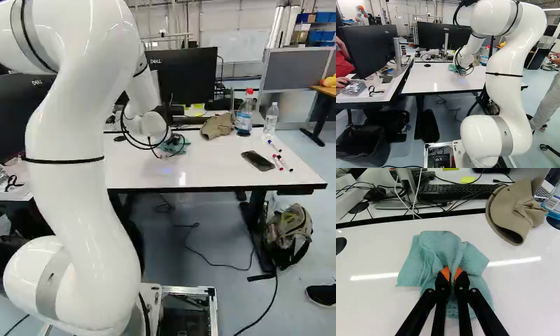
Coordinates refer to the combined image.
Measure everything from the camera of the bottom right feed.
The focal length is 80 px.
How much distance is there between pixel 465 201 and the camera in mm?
359

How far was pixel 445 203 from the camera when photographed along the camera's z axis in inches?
13.76

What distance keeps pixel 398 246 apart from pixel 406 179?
239mm

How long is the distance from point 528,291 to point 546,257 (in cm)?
13.2

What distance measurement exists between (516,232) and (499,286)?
0.166m

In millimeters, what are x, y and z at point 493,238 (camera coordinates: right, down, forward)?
(140, -58, 278)

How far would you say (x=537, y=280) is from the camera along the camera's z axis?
20.5cm

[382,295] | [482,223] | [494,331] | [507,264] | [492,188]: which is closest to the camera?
[494,331]

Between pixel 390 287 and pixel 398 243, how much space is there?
0.133 metres

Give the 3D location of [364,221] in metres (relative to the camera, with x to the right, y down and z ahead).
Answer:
(-0.335, -0.132, 0.314)

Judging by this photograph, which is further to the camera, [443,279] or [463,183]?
[463,183]

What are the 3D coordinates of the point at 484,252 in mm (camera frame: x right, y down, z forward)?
(100, -9, 249)

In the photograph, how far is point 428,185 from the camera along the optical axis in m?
0.395

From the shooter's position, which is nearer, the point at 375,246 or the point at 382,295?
the point at 382,295

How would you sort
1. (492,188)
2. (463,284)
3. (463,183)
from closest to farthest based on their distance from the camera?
(463,284), (492,188), (463,183)

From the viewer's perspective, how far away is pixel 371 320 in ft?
0.531

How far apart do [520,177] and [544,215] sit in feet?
1.048

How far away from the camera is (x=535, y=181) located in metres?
0.335

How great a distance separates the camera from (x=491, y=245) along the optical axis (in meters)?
0.263

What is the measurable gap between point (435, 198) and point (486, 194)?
227 mm

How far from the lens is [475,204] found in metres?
0.368

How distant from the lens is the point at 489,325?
0.083 metres

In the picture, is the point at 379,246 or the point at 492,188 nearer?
the point at 379,246
